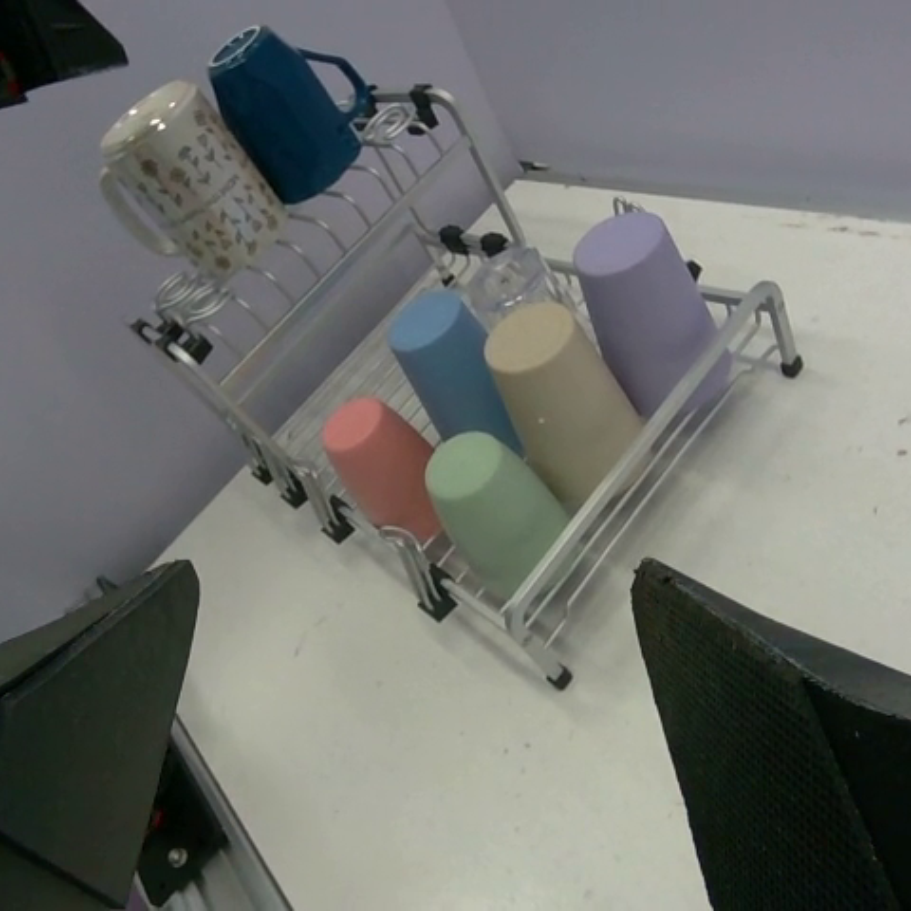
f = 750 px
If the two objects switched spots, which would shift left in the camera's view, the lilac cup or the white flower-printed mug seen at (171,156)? the lilac cup
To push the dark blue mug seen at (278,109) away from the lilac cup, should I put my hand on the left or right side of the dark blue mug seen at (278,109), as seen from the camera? right
